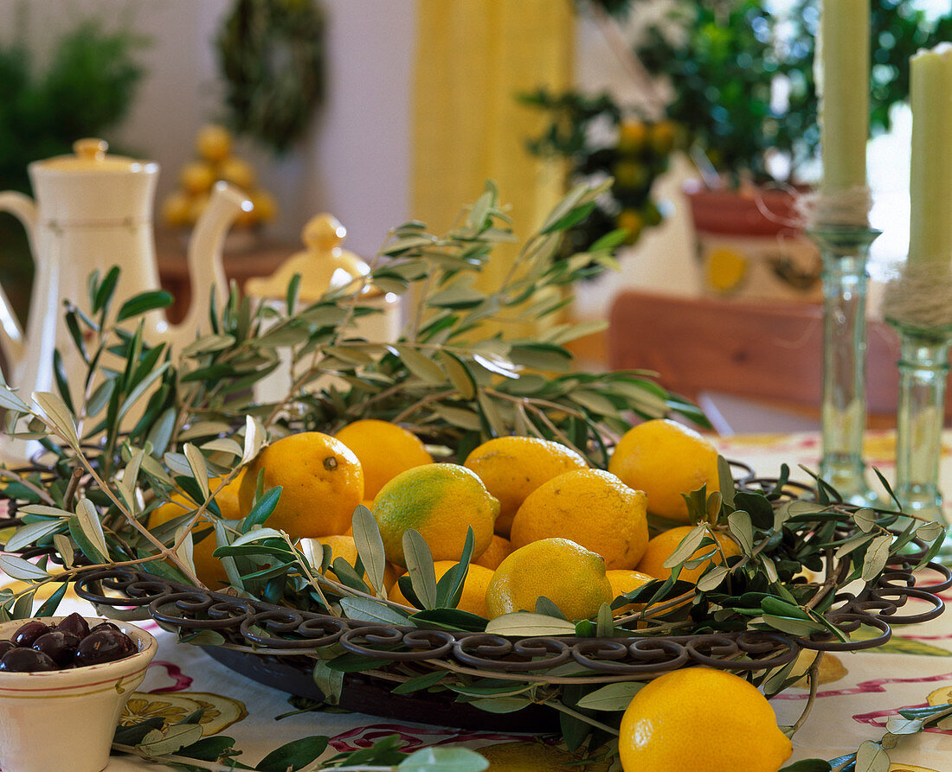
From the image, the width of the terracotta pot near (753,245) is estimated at 0.16 metres.
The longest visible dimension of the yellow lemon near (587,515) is 0.07 metres.
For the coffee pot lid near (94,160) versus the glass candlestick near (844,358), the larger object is the glass candlestick.
